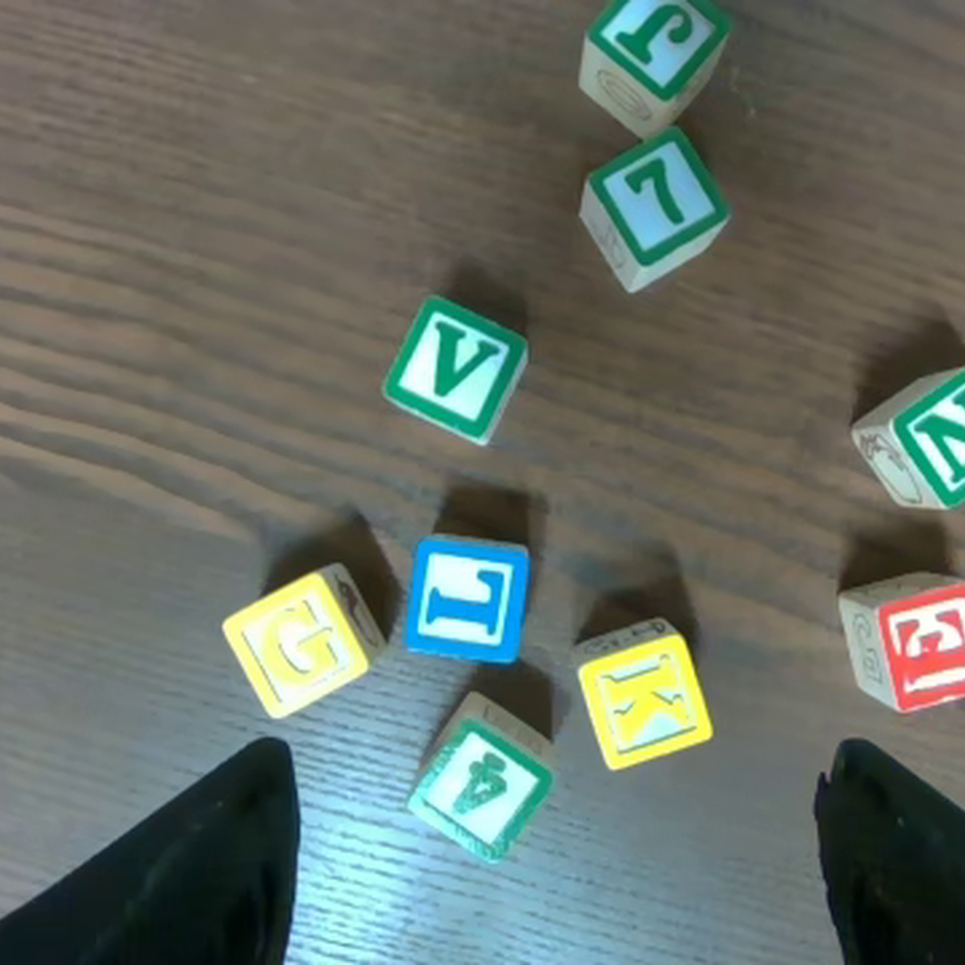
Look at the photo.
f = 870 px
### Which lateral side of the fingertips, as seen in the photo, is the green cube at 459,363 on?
Left.

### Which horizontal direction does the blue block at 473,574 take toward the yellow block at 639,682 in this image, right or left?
Right.

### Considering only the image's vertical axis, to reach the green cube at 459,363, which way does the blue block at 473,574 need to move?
Up.

